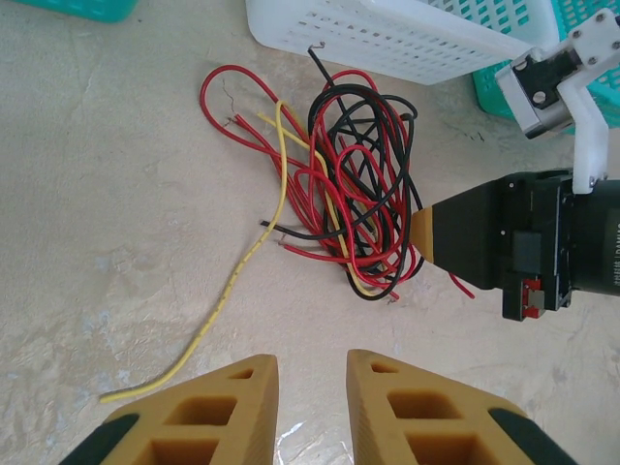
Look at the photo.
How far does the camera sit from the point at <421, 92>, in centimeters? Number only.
37
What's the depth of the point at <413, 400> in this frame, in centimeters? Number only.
7
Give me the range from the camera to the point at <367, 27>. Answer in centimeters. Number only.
25
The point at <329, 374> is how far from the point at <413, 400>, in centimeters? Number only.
19
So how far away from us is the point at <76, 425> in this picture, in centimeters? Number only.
18
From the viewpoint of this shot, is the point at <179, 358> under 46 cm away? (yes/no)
yes
